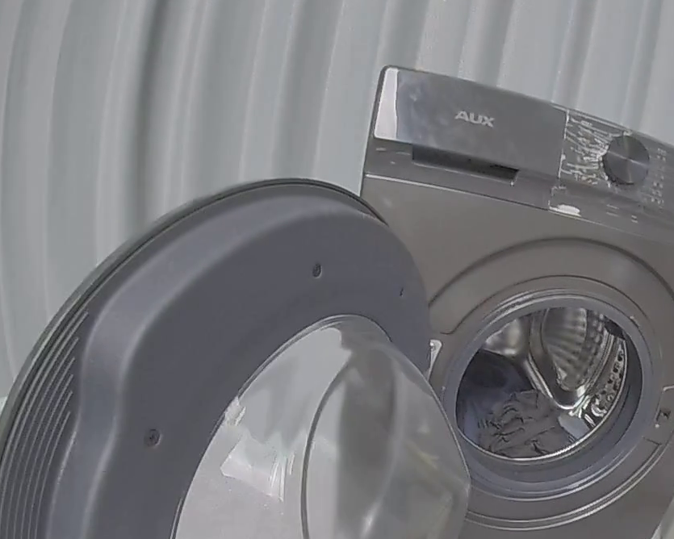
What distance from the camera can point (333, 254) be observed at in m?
0.260

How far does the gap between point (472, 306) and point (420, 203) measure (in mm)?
139

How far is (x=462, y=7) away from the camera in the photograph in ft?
2.920

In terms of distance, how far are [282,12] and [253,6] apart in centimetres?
6.8

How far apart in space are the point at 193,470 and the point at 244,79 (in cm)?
96.1

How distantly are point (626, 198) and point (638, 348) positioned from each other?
0.207 m

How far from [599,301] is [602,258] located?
0.184ft

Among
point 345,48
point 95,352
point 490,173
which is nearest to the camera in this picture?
point 95,352

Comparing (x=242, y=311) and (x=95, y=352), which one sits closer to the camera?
(x=95, y=352)

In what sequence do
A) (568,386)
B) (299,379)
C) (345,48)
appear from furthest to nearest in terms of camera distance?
(345,48) → (568,386) → (299,379)

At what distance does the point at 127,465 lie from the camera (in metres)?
0.157

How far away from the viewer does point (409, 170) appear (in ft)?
1.538

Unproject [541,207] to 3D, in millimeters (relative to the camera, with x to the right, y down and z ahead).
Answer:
(228, -79, 451)

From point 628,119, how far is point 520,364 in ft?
2.218

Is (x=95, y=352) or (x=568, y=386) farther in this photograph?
(x=568, y=386)

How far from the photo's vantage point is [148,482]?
0.545 feet

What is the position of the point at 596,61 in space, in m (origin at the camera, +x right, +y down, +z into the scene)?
(0.587, -0.548, 0.880)

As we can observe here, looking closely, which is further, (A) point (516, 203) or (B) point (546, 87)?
(B) point (546, 87)

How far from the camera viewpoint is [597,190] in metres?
0.432

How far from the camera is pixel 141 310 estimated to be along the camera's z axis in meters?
0.165

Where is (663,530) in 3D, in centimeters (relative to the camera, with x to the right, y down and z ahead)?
(82.1, 65.5, 71.7)

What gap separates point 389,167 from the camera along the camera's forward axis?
472mm

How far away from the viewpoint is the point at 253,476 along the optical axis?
0.202m
